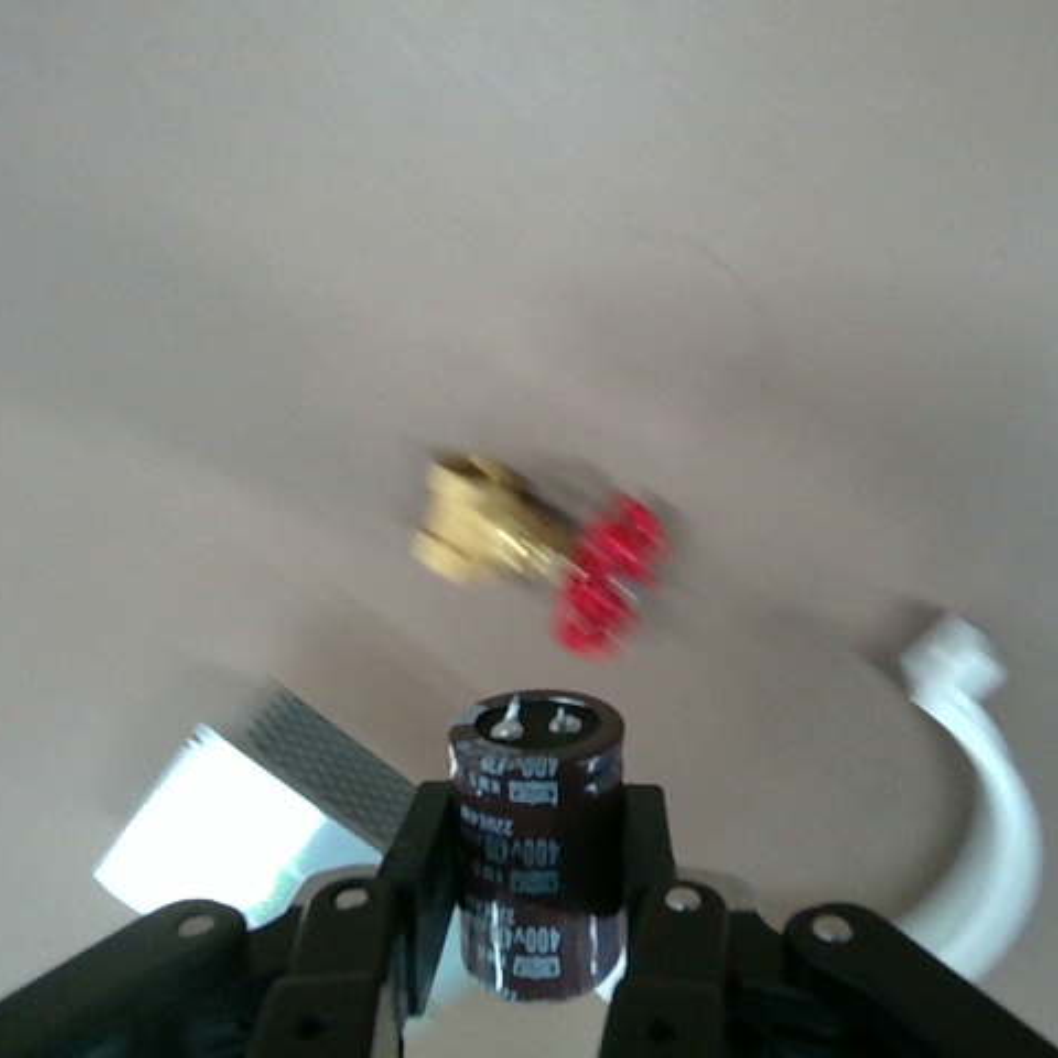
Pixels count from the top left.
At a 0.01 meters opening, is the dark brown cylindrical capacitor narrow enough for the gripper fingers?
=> No.
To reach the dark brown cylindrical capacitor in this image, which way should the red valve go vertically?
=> Down.
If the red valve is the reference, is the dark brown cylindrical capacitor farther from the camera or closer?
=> Closer.
